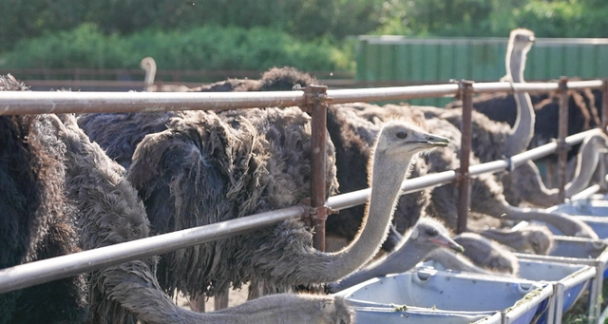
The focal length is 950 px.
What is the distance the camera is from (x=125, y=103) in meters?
2.88

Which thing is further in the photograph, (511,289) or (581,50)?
(581,50)

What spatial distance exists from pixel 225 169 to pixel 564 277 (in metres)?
1.84

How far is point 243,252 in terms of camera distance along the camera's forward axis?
3904 mm

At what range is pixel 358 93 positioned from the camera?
4.13m

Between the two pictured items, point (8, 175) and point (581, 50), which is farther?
point (581, 50)

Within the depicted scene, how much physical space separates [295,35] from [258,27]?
2.00 metres

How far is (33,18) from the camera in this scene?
99.6 feet

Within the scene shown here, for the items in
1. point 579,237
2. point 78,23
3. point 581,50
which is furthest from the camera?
point 78,23

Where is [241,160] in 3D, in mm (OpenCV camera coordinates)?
(-259, -8, 3971)

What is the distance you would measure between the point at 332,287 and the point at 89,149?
158cm

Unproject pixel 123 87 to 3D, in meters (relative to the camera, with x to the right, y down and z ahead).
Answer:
(-3.26, -1.34, 17.16)

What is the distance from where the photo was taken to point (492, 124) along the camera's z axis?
8211mm

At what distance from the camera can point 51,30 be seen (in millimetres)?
30297

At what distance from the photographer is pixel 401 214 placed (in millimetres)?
5996

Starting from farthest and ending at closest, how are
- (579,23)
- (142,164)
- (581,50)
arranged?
(579,23)
(581,50)
(142,164)

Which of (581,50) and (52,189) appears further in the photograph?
(581,50)

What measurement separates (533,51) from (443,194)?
1096 cm

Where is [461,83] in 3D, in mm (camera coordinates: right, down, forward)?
(904, -454, 5477)

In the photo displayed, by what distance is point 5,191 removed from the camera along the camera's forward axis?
8.20 ft

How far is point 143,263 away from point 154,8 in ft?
92.3

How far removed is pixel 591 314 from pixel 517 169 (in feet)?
11.3

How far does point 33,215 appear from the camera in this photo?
2.58 meters
